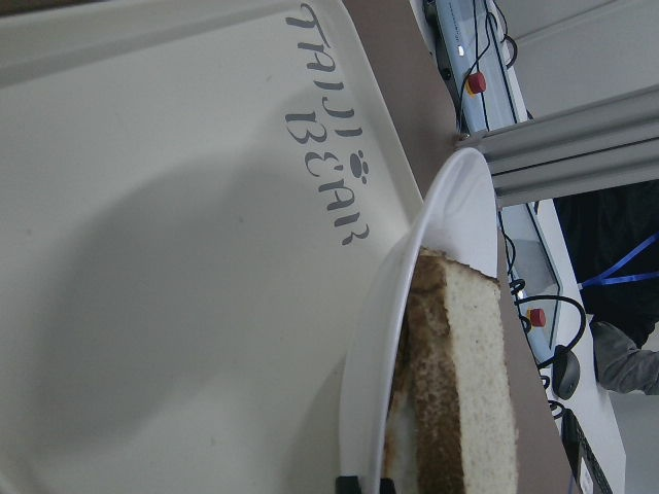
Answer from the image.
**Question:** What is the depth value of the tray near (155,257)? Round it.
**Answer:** 17 cm

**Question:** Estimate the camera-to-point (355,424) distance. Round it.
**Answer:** 17 cm

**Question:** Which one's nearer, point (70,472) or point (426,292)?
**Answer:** Point (70,472)

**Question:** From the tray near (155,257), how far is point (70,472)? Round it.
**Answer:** 7 cm

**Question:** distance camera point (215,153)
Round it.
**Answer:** 20 cm

